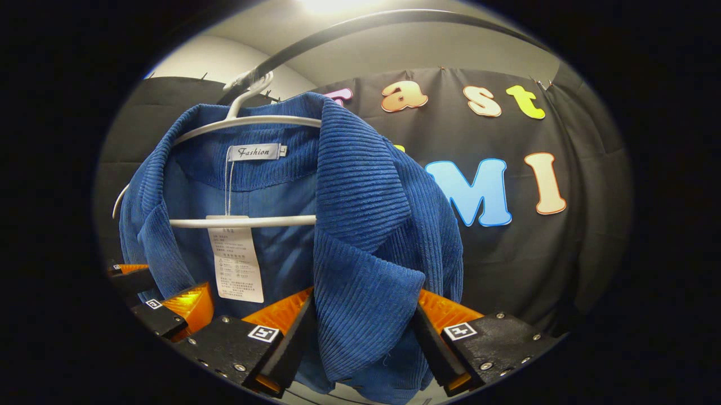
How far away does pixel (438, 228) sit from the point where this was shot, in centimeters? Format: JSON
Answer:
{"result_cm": 12.9}
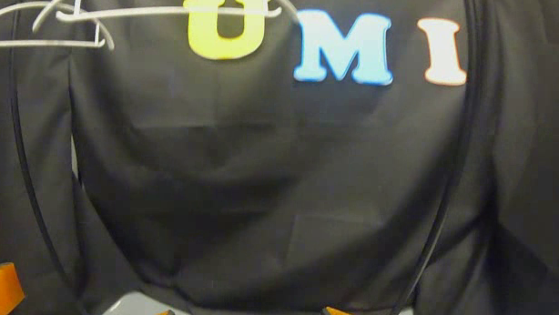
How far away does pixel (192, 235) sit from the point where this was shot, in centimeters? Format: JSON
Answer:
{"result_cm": 101.1}
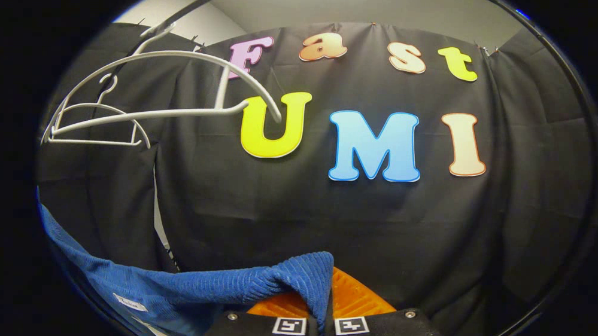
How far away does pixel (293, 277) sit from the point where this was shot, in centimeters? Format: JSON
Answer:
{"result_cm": 9.9}
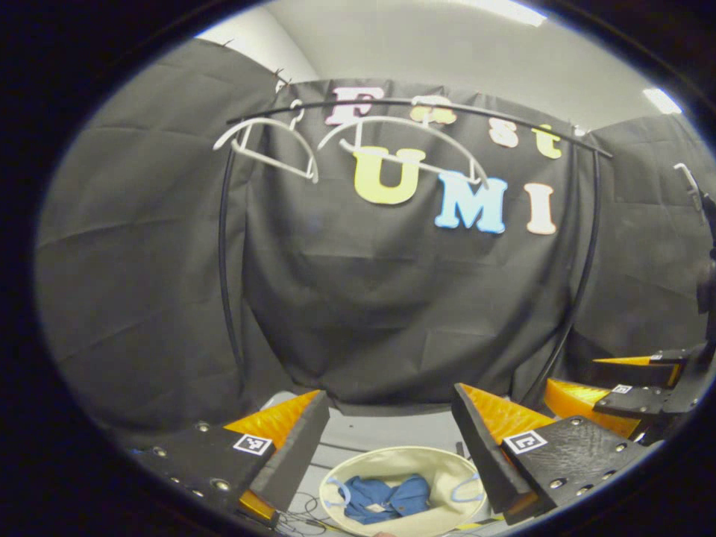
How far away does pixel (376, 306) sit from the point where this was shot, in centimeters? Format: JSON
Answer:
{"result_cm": 100.0}
